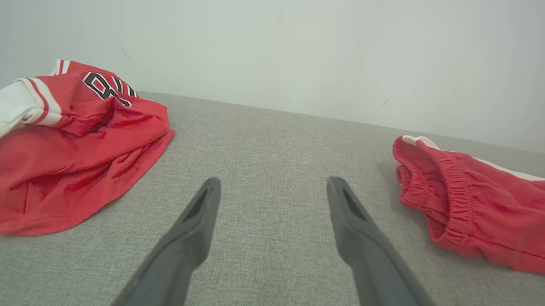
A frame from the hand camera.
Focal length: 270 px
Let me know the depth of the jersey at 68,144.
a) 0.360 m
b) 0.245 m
b

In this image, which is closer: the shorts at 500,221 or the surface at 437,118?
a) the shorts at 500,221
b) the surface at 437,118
a

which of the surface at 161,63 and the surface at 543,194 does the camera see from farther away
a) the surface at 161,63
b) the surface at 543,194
a

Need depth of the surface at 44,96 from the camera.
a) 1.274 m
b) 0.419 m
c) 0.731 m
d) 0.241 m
d

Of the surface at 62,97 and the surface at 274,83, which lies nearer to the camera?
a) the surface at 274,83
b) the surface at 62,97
b

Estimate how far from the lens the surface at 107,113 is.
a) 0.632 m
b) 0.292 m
b

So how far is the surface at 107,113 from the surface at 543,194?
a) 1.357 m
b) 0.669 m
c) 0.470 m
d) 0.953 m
c

